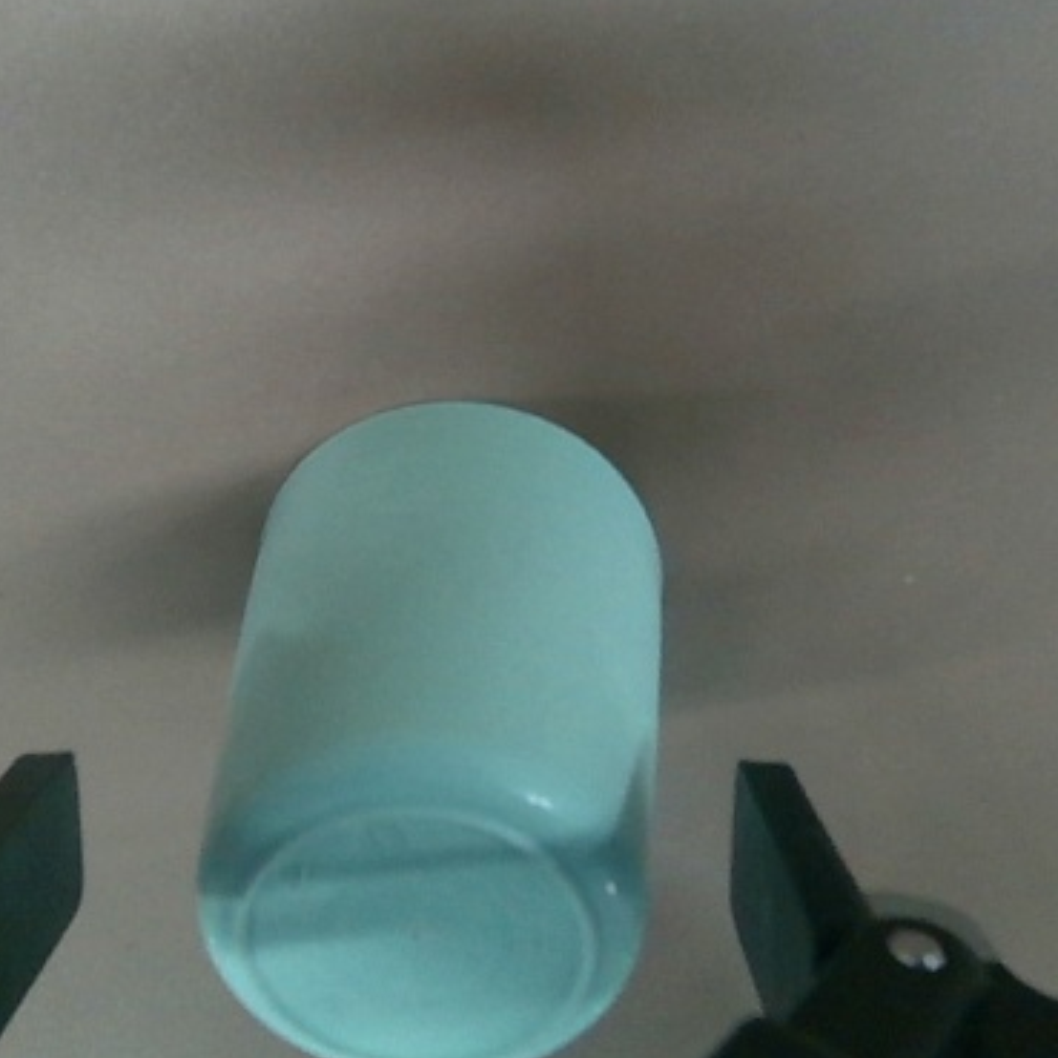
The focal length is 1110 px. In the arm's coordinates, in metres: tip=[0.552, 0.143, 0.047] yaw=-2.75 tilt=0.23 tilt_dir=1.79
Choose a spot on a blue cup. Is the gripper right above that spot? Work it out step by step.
Blue cup: at (422, 896)
Where the gripper would land: (418, 786)
Offset right in the image ≈ 0.004 m
Offset up in the image ≈ 0.009 m (as if seen from straight overhead; perspective puts the point's pixel below the landing spot)
Image right, in the arm's axes = (cos(yaw), sin(yaw)) = (cos(-2.75), sin(-2.75)) = (-0.924, -0.382)
Image up, in the arm's axes = (-sin(yaw), cos(yaw)) = (0.382, -0.924)
Move = offset right × image right + offset up × image up = 0.004 × (-0.924, -0.382) + 0.009 × (0.382, -0.924) = (0.000, -0.010) m
Target = tip + move = (0.552, 0.143) + (0.000, -0.010) = (0.552, 0.133) m
Length of the move = √(0.000² + (-0.010)²) = 0.010 m
Lined up (within 0.02 m)? 0.010 < 0.02, so yes
